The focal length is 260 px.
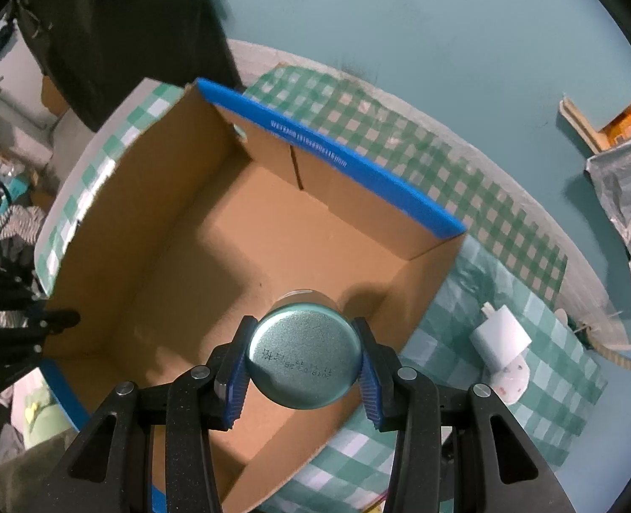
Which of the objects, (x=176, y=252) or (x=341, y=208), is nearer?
(x=341, y=208)

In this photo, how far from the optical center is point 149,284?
0.242m

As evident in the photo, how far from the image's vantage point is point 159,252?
0.247 metres

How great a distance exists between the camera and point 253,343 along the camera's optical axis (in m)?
0.092

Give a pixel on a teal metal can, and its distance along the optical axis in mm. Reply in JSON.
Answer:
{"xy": [304, 356], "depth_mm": 90}

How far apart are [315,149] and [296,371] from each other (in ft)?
0.429

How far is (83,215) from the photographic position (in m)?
0.137

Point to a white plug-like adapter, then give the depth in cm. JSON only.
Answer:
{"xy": [499, 335], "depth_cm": 19.2}

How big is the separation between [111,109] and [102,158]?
49.1 cm

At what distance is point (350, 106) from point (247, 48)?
477 mm

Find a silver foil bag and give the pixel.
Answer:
[627, 188]

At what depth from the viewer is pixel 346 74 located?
0.631 m

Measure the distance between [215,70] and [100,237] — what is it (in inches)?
37.57

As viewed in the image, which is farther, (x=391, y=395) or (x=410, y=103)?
(x=410, y=103)

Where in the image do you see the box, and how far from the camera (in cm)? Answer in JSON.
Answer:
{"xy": [230, 239], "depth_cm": 24.8}

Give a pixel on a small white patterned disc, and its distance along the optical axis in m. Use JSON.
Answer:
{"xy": [511, 379], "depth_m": 0.194}

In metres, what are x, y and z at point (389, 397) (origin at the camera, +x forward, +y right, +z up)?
(0.069, 0.023, -0.043)

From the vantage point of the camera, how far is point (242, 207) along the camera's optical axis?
25.3 cm

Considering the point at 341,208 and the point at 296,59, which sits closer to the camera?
the point at 341,208

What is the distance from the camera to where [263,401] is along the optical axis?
21.9 cm

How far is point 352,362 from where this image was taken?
0.092 m

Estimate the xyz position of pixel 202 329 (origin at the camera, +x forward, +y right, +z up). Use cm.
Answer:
(23.2, -11.1, -7.2)
